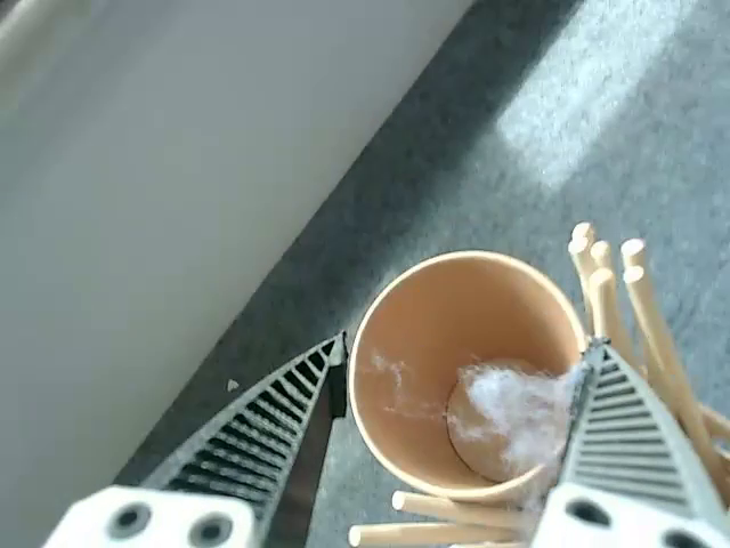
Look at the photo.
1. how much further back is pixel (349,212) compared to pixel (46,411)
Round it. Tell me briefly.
Something like 4 inches.
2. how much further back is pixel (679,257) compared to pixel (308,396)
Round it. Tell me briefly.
Something like 9 inches.
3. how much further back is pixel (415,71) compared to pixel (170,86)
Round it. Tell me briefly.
Something like 6 inches.
